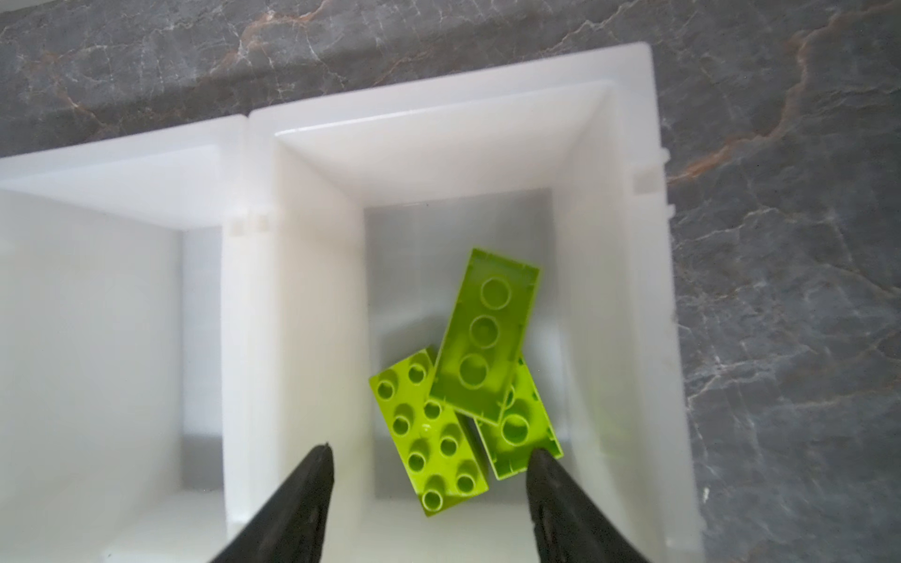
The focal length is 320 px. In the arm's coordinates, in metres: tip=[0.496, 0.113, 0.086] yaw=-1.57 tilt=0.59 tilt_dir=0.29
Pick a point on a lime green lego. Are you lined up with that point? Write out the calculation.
Lime green lego: pixel (439, 450)
Going straight down, the gripper lands at: (446, 415)
Gap right in the image ≈ -0.003 m
Gap up in the image ≈ -0.013 m
Image right, in the arm's axes = (cos(yaw), sin(yaw)) = (cos(-1.57), sin(-1.57)) = (0.001, -1.000)
Image up, in the arm's axes = (-sin(yaw), cos(yaw)) = (1.000, 0.001)
Move = gap right * image right + gap up * image up = -0.003 * (0.001, -1.000) + (-0.013) * (1.000, 0.001) = (-0.013, 0.003) m
New position = tip + move = (0.496, 0.113) + (-0.013, 0.003) = (0.483, 0.116) m
Length of the move = sqrt((-0.013)^2 + 0.003^2) = 0.013 m
Lined up (within 0.02 m)? 0.013 < 0.02, so yes
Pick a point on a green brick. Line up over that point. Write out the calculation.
Green brick: pixel (523, 430)
Going straight down, the gripper lands at: (446, 415)
Gap right in the image ≈ 0.033 m
Gap up in the image ≈ -0.006 m
Image right, in the arm's axes = (cos(yaw), sin(yaw)) = (cos(-1.57), sin(-1.57)) = (0.001, -1.000)
Image up, in the arm's axes = (-sin(yaw), cos(yaw)) = (1.000, 0.001)
Move = gap right * image right + gap up * image up = 0.033 * (0.001, -1.000) + (-0.006) * (1.000, 0.001) = (-0.006, -0.033) m
New position = tip + move = (0.496, 0.113) + (-0.006, -0.033) = (0.490, 0.080) m
Length of the move = sqrt((-0.006)^2 + (-0.033)^2) = 0.034 m
Lined up before moving (within 0.02 m)? 0.034 >= 0.02, so no
